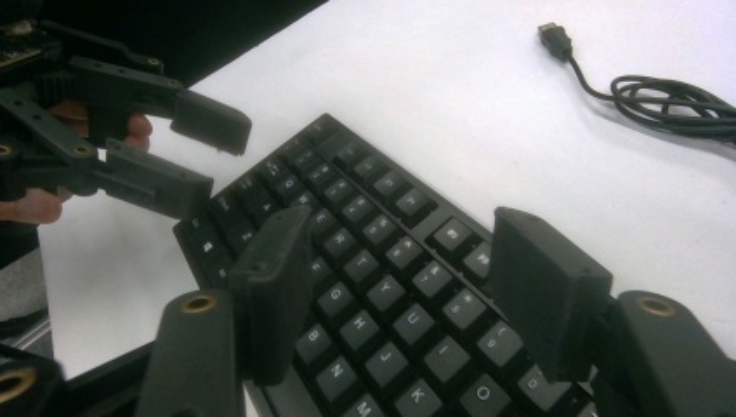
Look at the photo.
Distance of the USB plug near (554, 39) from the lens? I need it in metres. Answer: 0.265 m.
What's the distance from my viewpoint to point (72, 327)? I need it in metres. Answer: 0.230 m.
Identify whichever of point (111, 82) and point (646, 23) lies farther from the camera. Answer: Point (646, 23).
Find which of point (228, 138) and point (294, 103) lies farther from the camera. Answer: Point (294, 103).
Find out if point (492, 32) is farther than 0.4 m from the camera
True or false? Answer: False.
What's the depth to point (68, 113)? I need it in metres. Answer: 0.193 m.
